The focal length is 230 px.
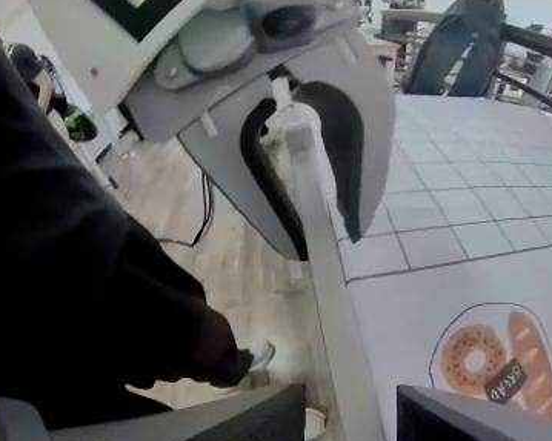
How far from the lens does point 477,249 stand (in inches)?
7.34

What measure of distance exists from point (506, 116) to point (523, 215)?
451 millimetres

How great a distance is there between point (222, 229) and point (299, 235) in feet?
4.424

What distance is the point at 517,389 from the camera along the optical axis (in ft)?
0.281

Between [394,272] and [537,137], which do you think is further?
[537,137]

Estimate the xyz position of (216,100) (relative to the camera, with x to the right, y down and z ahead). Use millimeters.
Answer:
(-29, -54, 108)

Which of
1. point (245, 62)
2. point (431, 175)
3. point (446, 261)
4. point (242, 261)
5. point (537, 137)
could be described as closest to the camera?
point (245, 62)

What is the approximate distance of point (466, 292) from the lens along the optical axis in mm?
160

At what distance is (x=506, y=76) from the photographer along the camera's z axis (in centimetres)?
67.0

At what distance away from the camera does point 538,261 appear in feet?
0.491

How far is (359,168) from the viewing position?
0.389 feet

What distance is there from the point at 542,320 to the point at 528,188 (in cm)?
23.6

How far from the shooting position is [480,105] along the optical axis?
0.468 metres

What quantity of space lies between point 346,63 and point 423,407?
0.489 feet

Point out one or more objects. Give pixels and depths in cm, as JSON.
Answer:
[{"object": "rail", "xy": [319, 285], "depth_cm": 12.4}]

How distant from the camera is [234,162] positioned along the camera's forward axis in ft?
0.392

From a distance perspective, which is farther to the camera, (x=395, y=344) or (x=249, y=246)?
(x=249, y=246)

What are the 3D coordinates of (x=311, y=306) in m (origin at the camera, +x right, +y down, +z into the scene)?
(0.140, 0.366, 0.945)
